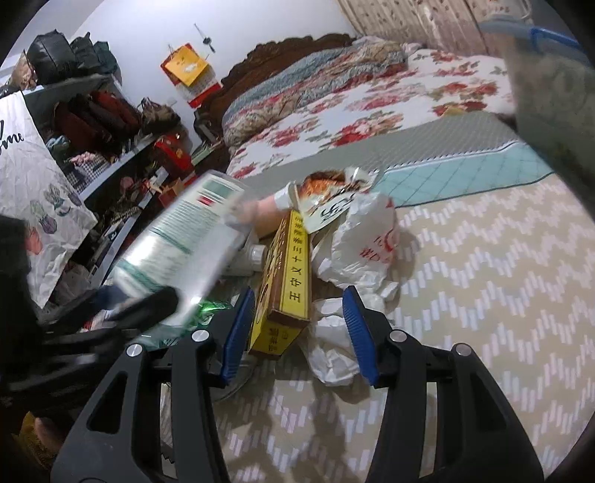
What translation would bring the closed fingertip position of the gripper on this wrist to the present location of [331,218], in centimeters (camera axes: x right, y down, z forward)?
(2.4, -5.2, 3.8)

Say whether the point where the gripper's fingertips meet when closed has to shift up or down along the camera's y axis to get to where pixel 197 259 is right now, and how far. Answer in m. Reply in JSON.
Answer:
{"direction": "up", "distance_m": 0.023}

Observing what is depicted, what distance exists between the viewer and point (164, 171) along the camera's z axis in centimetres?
177.1

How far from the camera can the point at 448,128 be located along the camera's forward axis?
0.945 ft

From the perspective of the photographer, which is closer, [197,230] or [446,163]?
[197,230]

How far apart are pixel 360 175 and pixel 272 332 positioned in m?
0.148

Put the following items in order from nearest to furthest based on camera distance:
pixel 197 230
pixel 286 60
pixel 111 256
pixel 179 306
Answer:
pixel 179 306 → pixel 197 230 → pixel 111 256 → pixel 286 60

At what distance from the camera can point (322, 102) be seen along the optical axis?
1078mm

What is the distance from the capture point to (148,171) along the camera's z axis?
1673mm

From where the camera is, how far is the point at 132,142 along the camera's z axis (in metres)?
1.450

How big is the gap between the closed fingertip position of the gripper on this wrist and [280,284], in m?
0.016

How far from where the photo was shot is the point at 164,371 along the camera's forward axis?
0.198 ft

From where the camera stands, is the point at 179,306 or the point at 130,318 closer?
the point at 130,318

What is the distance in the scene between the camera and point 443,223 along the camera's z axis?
0.182 metres

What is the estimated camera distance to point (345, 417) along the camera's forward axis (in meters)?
0.114

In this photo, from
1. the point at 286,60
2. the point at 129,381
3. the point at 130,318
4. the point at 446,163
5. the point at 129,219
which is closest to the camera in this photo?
the point at 129,381

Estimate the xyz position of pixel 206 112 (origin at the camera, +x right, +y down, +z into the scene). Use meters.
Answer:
(-0.883, -1.229, 1.861)

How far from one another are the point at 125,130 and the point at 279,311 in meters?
2.009

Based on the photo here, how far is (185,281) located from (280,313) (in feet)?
0.219

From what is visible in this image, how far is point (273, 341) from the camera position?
122 millimetres

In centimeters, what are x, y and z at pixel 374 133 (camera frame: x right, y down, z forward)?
(20.0, -27.4, 52.6)

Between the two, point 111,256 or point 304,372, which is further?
point 111,256

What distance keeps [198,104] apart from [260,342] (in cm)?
239.0

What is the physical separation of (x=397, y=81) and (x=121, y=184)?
191.8 centimetres

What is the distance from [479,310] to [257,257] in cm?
20.5

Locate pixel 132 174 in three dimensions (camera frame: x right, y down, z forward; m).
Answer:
(-1.352, -0.529, 1.477)

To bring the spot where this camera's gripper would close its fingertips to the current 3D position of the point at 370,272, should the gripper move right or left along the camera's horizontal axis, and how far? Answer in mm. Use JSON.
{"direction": "right", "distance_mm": 51}
